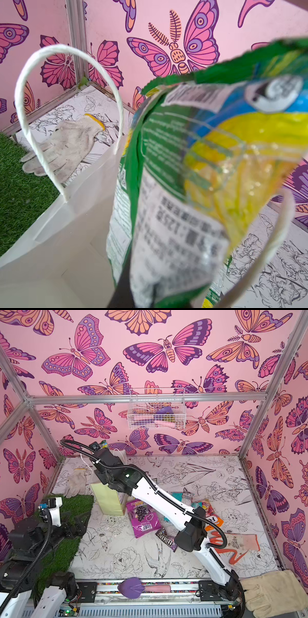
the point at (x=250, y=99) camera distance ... 5.3 cm
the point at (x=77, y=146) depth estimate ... 44.8 cm
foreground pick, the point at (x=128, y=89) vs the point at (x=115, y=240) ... The point at (x=115, y=240)
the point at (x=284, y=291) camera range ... 40.4 cm
